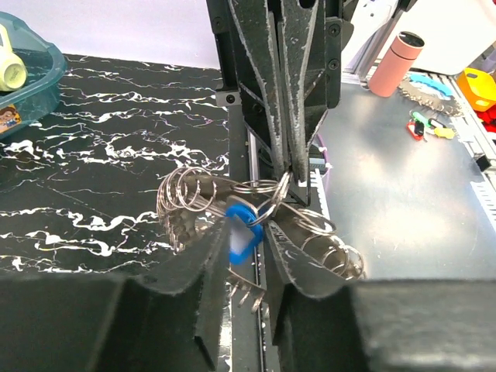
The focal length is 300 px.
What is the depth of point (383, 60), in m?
0.691
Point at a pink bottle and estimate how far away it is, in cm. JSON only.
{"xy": [407, 46], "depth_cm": 62.9}
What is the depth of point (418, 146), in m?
0.661
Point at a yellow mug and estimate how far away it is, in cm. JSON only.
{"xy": [12, 69], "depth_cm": 52.1}
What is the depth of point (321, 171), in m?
0.575
